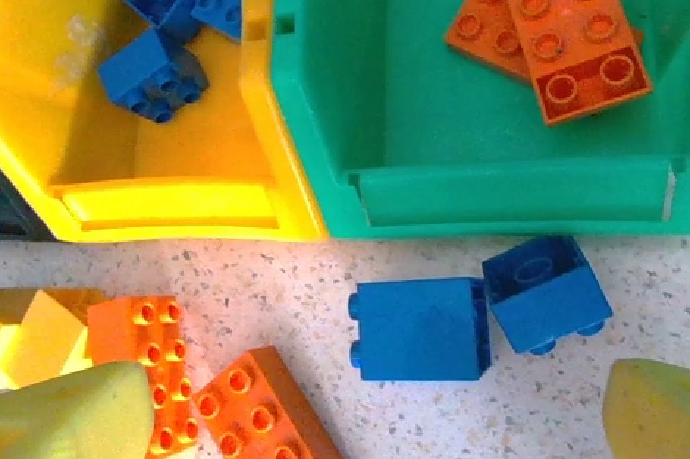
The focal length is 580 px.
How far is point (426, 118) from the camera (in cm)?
22.3
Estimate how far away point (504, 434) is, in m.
0.198
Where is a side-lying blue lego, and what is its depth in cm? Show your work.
Pixel: (151, 76)
Opposite edges: (118, 104), (190, 52)
Size in the image = sqrt((190 - 118)**2 + (104 - 52)**2) = 89 px
Physical size ~ 3.8 cm
Depth = focal length * physical size / size in the image = 580 * 3.8 / 89 = 24.8 cm
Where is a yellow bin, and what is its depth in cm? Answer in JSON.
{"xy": [234, 135], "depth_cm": 25.1}
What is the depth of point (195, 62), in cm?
25.8
